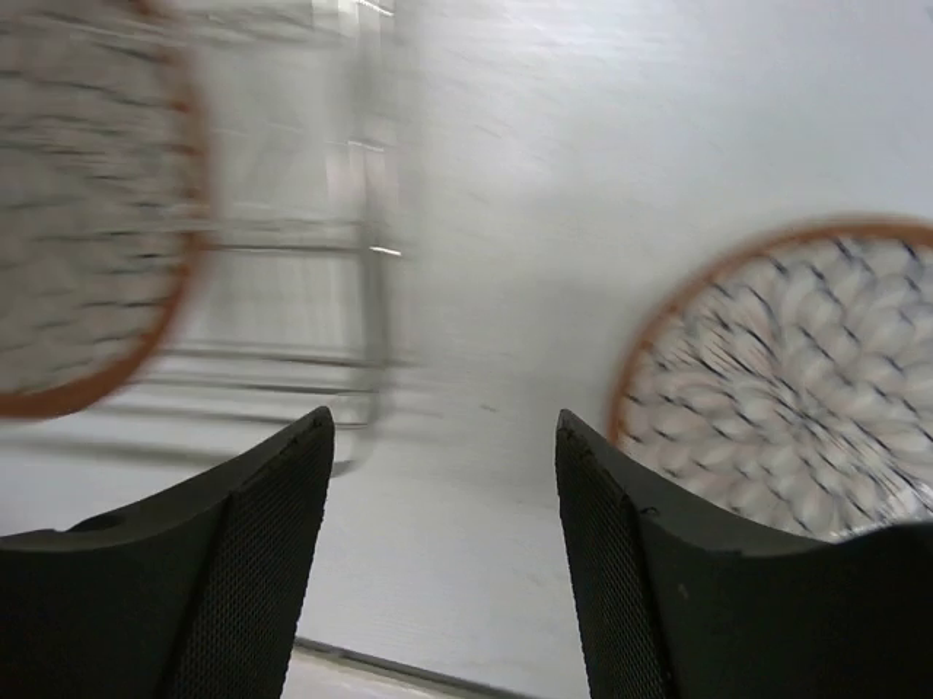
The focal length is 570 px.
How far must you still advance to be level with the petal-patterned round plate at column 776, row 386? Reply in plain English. 9.0 centimeters forward.
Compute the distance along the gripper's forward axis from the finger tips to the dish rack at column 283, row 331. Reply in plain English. Around 15.0 centimeters forward.
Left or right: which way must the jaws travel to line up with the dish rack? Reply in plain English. Left, I think.
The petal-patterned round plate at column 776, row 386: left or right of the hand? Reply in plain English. From what I can see, right.
